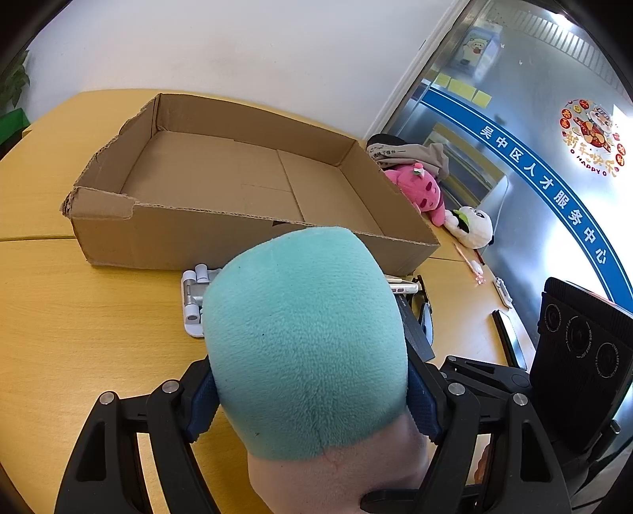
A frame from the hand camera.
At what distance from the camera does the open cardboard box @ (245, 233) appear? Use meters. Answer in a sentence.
The camera is separated from the open cardboard box @ (245, 233) by 0.187 metres.
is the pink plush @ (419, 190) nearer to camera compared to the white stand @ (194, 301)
no
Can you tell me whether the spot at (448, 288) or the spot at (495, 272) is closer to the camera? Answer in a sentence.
Out of the spot at (448, 288) and the spot at (495, 272), closest to the camera is the spot at (448, 288).
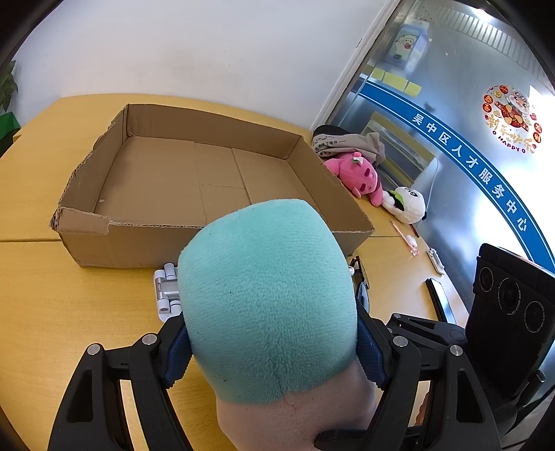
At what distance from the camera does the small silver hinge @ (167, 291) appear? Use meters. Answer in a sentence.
The camera is separated from the small silver hinge @ (167, 291) by 0.187 metres.
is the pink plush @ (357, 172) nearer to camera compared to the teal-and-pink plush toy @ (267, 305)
no
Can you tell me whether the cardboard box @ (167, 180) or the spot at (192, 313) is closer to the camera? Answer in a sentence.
Out of the cardboard box @ (167, 180) and the spot at (192, 313), closest to the camera is the spot at (192, 313).
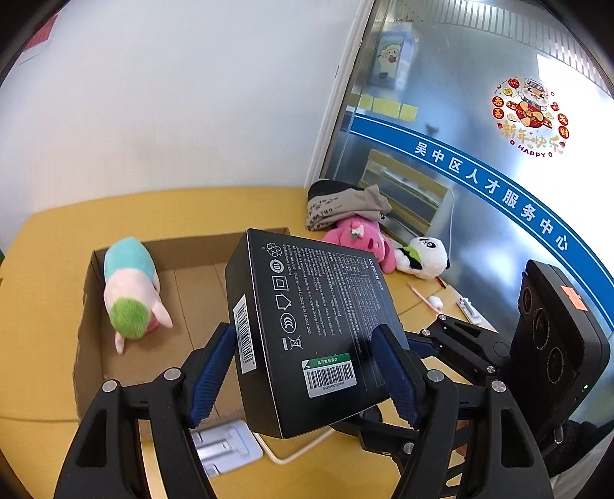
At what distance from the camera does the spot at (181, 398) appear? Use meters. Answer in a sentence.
The camera is separated from the spot at (181, 398) by 0.066 metres.
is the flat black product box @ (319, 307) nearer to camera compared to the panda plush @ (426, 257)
yes
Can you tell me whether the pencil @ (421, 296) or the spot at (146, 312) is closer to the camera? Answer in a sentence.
Out of the pencil @ (421, 296) and the spot at (146, 312), closest to the camera is the spot at (146, 312).
